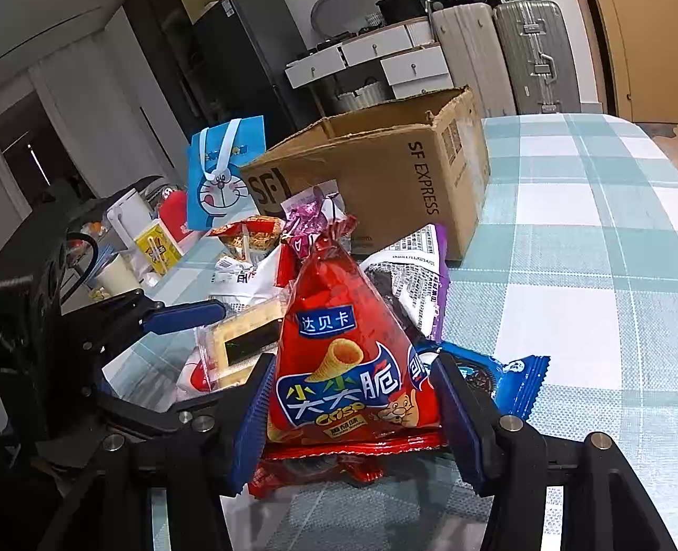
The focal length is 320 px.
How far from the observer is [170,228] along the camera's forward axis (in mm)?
940

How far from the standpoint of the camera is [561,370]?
0.483 feet

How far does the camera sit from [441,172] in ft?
0.662

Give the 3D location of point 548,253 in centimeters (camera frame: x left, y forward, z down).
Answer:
(-16.5, 21.6, -1.8)

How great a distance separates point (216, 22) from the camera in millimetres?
2046

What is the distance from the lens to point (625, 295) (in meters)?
0.156

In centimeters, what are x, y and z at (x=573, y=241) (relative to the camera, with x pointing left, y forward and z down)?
(-19.1, 21.2, -2.9)

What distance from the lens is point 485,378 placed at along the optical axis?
14.0 centimetres

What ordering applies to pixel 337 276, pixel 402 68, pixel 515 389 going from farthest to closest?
pixel 402 68 > pixel 515 389 > pixel 337 276

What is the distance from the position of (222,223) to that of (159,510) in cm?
50.3

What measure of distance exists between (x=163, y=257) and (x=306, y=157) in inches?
22.42

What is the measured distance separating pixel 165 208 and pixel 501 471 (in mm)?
1082

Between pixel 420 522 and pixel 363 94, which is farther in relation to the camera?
pixel 363 94

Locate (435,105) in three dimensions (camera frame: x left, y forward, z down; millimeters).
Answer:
(-106, 316, -192)

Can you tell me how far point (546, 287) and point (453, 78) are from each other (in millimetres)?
1900

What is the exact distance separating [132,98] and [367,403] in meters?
4.325

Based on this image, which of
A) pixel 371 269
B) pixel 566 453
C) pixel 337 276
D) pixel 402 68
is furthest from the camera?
pixel 402 68

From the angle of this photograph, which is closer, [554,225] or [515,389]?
[515,389]

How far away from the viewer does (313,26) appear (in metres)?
2.472

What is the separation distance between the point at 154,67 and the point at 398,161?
12.227ft

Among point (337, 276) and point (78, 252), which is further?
point (78, 252)

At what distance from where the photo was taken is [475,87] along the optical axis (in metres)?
1.544

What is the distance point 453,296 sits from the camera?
22.8cm
